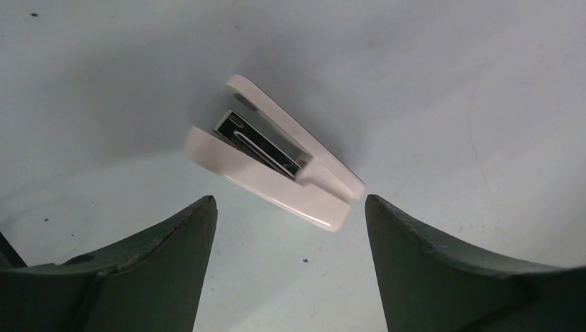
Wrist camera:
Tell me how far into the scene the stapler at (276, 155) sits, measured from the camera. 0.181 m
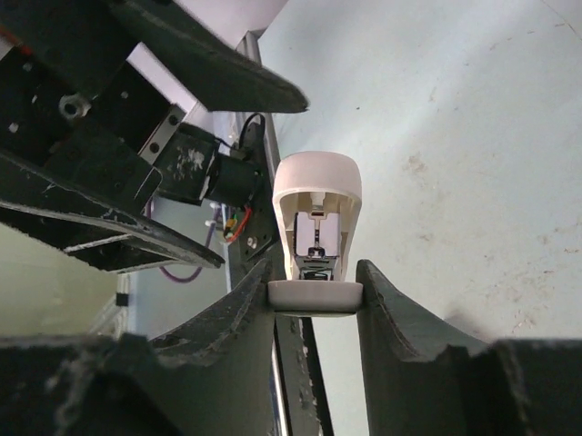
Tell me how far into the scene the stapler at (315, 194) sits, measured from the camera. 0.124 m
